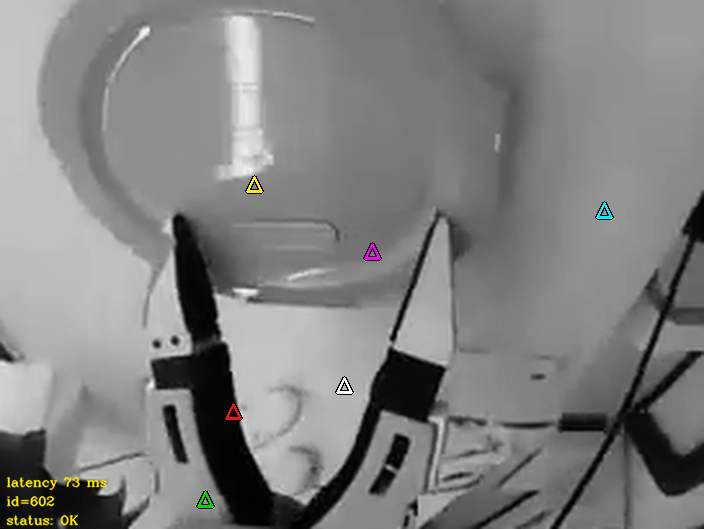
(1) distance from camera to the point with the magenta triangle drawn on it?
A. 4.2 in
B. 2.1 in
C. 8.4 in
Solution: C. 8.4 in
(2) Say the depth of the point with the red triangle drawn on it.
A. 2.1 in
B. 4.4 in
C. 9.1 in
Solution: C. 9.1 in
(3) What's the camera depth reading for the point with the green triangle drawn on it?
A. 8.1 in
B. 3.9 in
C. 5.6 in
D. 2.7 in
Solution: A. 8.1 in
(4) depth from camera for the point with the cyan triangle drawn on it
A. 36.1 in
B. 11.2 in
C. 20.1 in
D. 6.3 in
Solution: B. 11.2 in
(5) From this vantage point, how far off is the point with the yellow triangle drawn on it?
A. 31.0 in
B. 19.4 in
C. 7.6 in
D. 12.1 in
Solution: C. 7.6 in
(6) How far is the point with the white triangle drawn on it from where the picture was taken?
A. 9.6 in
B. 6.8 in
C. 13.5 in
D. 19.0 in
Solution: D. 19.0 in
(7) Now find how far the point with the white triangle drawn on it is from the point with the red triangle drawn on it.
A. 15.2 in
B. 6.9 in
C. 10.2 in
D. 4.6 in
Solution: C. 10.2 in
